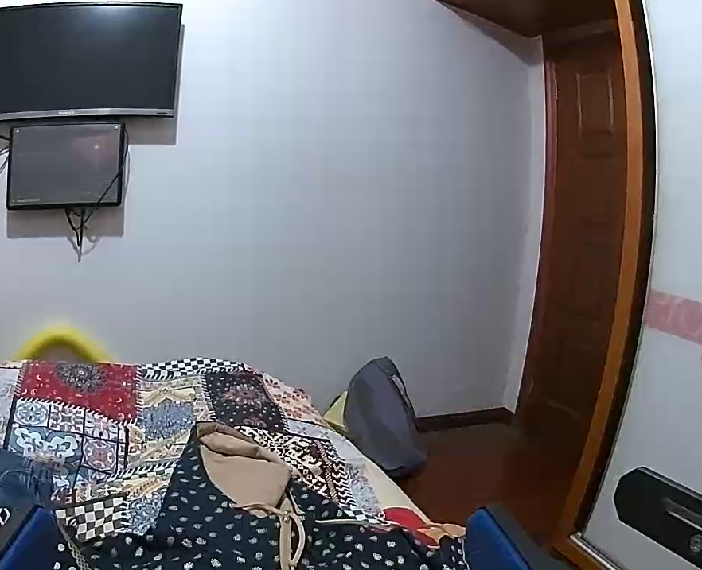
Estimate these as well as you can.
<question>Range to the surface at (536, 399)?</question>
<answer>2.25 metres</answer>
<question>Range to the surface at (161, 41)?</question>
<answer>1.43 metres</answer>
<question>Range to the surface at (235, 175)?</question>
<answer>1.68 metres</answer>
